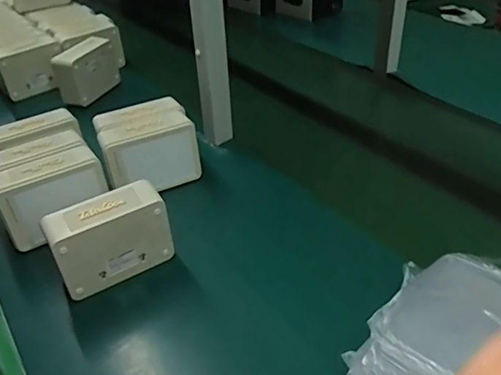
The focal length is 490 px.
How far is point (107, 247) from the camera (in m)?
0.587
